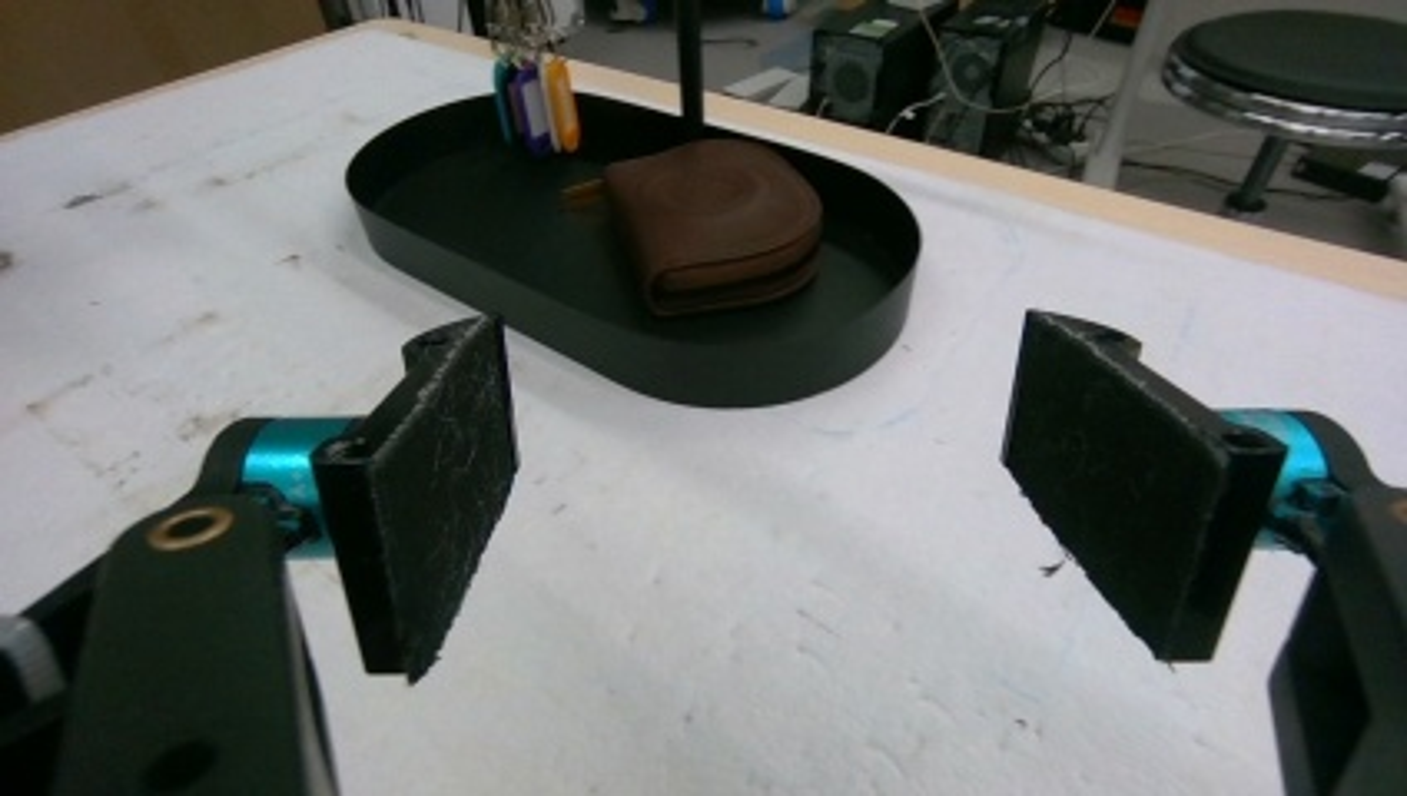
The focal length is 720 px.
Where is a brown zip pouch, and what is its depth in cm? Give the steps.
Pixel: (715, 207)
Edges: (631, 248), (817, 198)
Size in pixels = sqrt((817 - 631)^2 + (248 - 198)^2) = 193 px
Actual size: about 8.3 cm
Distance = focal length * actual size / size in pixels = 720 * 8.3 / 193 = 31.0 cm
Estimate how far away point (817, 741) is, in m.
0.178
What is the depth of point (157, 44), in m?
1.459
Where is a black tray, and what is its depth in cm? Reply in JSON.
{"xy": [472, 223], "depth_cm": 37.1}
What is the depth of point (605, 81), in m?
0.528
